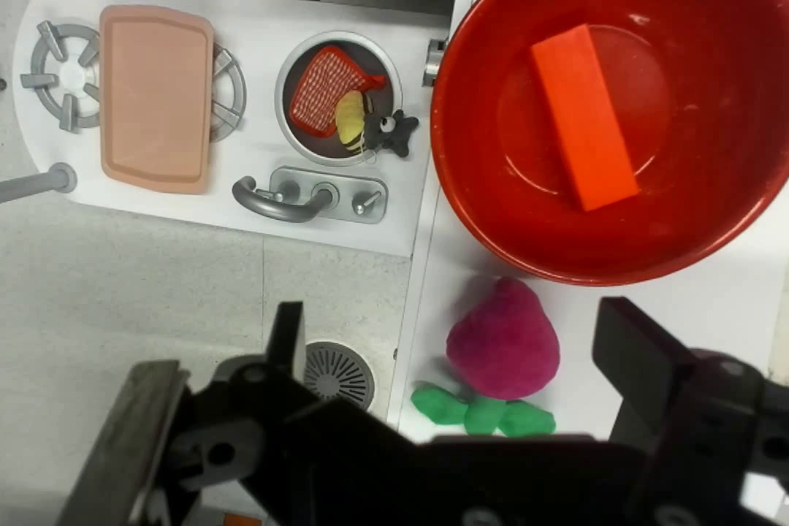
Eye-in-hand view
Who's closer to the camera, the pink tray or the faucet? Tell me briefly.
The closer one is the faucet.
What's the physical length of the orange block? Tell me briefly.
Approximately 8.9 centimeters.
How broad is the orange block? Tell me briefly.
Roughly 2.9 centimeters.
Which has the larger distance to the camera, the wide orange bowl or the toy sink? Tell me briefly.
The toy sink is the farther one.
